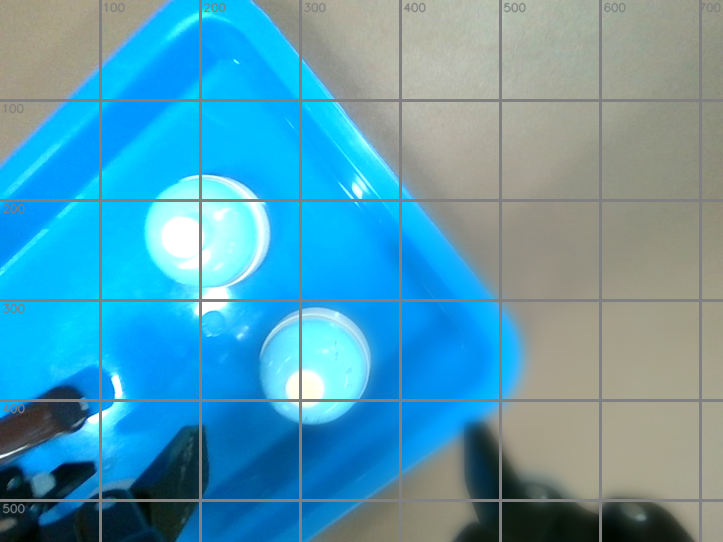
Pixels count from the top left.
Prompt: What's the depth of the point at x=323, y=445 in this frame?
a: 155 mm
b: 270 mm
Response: b

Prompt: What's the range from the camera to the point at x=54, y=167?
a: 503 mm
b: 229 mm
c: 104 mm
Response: b

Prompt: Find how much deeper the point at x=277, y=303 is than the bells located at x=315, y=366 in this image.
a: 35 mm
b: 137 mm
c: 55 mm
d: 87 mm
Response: a

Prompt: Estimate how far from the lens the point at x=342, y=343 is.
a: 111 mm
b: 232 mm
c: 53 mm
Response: b

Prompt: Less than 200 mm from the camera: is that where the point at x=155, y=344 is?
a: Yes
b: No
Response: b

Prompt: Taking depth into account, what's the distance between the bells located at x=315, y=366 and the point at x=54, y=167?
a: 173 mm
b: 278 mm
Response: a

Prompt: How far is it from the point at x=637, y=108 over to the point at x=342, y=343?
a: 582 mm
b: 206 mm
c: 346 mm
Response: b

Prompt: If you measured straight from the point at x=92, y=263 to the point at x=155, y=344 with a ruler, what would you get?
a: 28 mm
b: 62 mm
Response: b

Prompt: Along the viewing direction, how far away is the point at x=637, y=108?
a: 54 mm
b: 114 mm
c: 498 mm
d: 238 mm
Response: d

